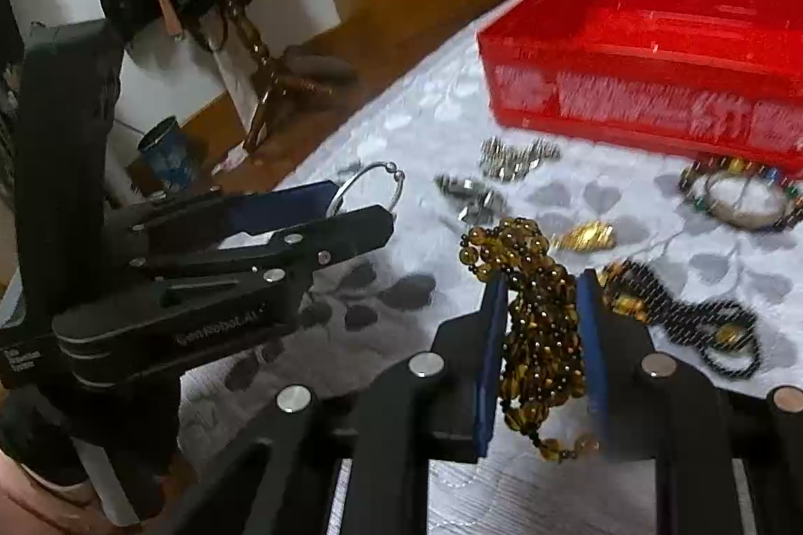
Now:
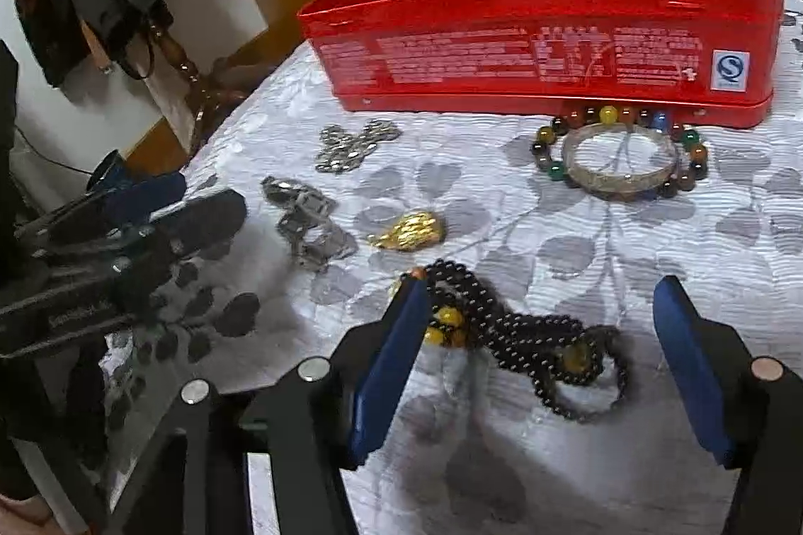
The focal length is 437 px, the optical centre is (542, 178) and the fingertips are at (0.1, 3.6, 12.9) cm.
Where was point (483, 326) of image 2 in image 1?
[658, 310]
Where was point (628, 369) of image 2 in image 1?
[757, 345]
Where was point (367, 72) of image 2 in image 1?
[536, 99]
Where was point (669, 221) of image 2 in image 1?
[780, 249]
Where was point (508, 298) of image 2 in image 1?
[671, 292]
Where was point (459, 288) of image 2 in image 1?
[643, 280]
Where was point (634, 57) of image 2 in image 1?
[764, 126]
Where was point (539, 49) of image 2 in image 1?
[695, 109]
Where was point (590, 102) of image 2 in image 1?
[722, 155]
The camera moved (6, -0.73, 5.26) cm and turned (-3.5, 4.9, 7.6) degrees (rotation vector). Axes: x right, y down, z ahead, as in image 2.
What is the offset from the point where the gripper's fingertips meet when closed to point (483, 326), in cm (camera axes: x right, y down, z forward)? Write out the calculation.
In image 1: (658, 310)
Lens distortion: too large to triangulate
Depth by eye ≈ 13.2 cm
Right of the camera ≈ -1.9 cm
Down from the camera ≈ 4.7 cm
Offset = (right, down, depth) − fingertips = (-1.9, 4.7, 13.2) − (0.1, 3.6, 12.9) = (-2.0, 1.1, 0.3) cm
Would the fingertips close on that exact spot? maybe
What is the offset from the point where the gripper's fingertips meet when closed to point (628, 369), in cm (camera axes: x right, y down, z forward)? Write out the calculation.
In image 1: (757, 345)
Lens distortion: too large to triangulate
Depth by eye ≈ 12.2 cm
Right of the camera ≈ 2.6 cm
Down from the camera ≈ 5.8 cm
Offset = (right, down, depth) − fingertips = (2.6, 5.8, 12.2) − (0.1, 3.6, 12.9) = (2.5, 2.2, -0.7) cm
Would the fingertips close on that exact spot? no
